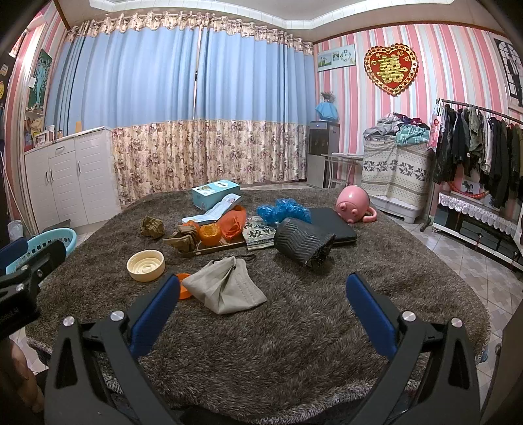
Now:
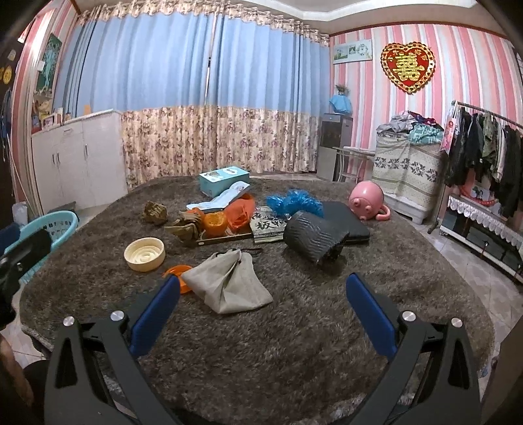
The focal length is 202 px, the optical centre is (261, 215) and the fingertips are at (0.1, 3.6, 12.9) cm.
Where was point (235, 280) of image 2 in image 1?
[231, 284]
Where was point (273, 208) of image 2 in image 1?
[263, 217]
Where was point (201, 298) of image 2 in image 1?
[201, 301]
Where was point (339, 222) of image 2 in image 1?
[326, 226]
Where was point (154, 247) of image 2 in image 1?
[154, 259]
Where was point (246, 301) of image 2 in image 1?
[243, 302]
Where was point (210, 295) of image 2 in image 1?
[210, 297]
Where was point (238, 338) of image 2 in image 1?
[237, 334]
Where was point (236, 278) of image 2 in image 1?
[232, 282]
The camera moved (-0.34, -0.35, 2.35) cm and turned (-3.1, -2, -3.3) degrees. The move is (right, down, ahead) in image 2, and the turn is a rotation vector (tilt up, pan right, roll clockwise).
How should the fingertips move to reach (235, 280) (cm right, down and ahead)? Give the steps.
Match in image 1: (231, 284)
Lens distortion: too large to triangulate
Depth ≈ 20.5 cm
Right of the camera ≈ -2.8 cm
Down from the camera ≈ 6.9 cm
From the fingertips = (right, down, depth) − fingertips = (-2.8, 6.9, 20.5) − (0.1, 3.6, 12.9) = (-2.9, 3.3, 7.6) cm
Would closing now pinch that exact spot? no
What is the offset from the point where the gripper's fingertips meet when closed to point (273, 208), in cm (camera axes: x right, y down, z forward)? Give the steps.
Match in image 1: (263, 217)
Lens distortion: small
With the camera's turn undone = (263, 217) rotated by (3.1, 2, 3.3) degrees = (270, 206)
Parallax in x = 270 − 273 = -3 px, too small to triangulate
Depth ≈ 36.9 cm
Right of the camera = (x − centre x) × depth / focal length = (273 − 261) × 36.9 / 202 = 2.2 cm
Down from the camera = (y − centre y) × depth / focal length = (208 − 215) × 36.9 / 202 = -1.3 cm
From the fingertips = (right, down, depth) − fingertips = (2.2, -1.3, 36.9) − (0.1, 3.6, 12.9) = (2.1, -4.9, 24.0) cm
Would closing now pinch that exact spot? no
